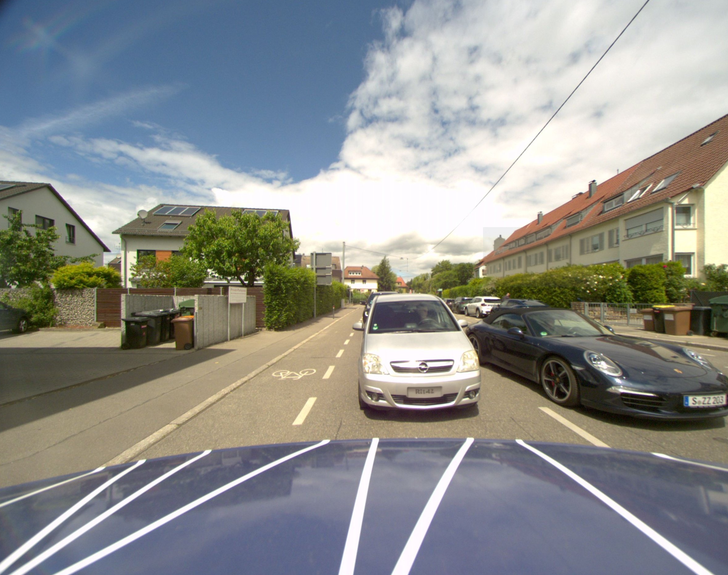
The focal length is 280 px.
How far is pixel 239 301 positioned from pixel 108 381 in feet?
16.6

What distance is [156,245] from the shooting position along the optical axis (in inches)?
942

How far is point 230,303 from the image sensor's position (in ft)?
32.4

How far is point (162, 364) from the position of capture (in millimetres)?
7085

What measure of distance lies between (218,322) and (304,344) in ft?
9.64

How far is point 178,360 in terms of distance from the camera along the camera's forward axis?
7578 mm

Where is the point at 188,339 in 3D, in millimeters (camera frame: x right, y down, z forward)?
(-5142, 1531, 8355)

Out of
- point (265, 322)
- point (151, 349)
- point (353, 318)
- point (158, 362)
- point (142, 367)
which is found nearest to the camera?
point (142, 367)

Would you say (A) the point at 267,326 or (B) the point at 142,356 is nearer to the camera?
(B) the point at 142,356

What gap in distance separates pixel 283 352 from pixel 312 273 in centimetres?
1116

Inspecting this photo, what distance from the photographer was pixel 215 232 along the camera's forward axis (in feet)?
45.3

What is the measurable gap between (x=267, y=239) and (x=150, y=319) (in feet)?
18.2

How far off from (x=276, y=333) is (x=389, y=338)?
853 centimetres

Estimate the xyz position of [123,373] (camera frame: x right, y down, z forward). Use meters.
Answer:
(-5.32, 1.90, 6.34)

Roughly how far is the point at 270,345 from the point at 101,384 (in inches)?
187

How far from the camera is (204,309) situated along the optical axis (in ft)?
28.9

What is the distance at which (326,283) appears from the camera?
1989cm

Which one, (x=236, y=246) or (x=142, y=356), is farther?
(x=236, y=246)

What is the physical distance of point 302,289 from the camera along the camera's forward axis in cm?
1539

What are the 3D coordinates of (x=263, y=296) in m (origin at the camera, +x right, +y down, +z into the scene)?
(-4.48, 0.41, 12.66)

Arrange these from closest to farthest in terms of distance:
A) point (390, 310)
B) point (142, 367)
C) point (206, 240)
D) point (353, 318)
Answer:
1. point (390, 310)
2. point (142, 367)
3. point (206, 240)
4. point (353, 318)

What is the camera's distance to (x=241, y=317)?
11072 mm

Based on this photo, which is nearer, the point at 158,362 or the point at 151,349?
the point at 158,362
